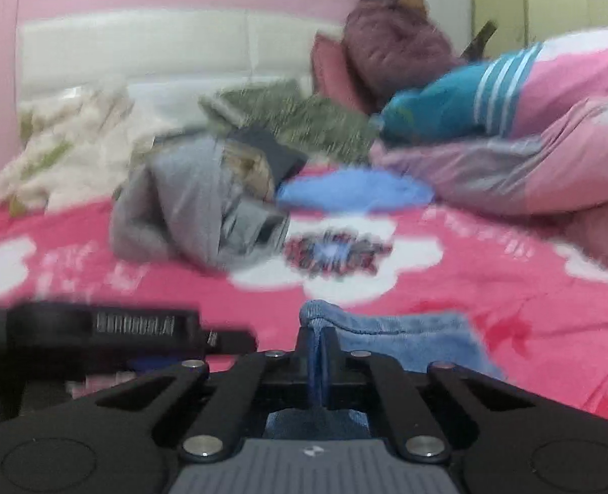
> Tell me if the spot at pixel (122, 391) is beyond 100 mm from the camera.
nope
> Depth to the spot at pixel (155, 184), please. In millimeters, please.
404 mm
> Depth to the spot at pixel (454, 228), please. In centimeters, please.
52 cm
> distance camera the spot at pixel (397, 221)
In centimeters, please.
55 cm
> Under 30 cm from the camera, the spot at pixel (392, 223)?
nope
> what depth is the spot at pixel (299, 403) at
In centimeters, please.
9 cm
